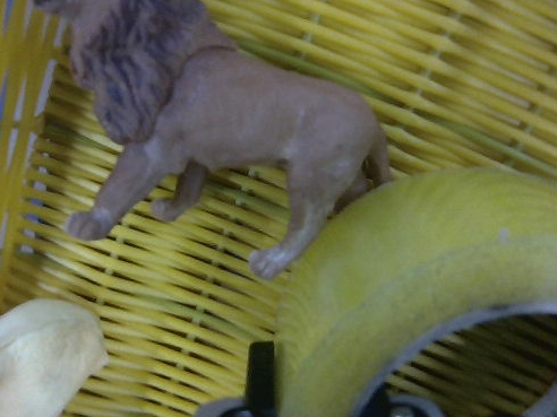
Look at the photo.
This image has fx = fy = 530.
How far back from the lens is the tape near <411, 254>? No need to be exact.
4 inches
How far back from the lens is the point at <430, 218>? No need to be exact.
5 inches
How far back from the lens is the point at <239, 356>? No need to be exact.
7 inches
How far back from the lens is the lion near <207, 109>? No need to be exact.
5 inches
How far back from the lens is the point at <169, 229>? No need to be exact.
7 inches
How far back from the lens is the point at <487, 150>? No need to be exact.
6 inches
